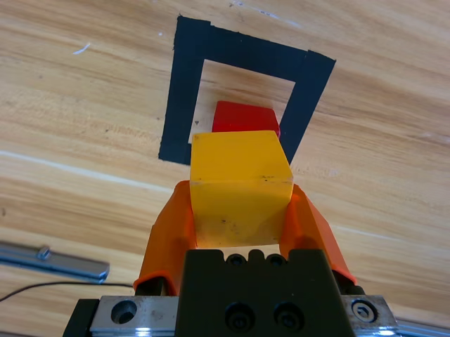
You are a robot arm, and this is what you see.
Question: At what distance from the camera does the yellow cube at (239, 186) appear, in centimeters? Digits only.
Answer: 11.2

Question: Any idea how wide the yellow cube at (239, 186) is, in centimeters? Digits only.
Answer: 4.2

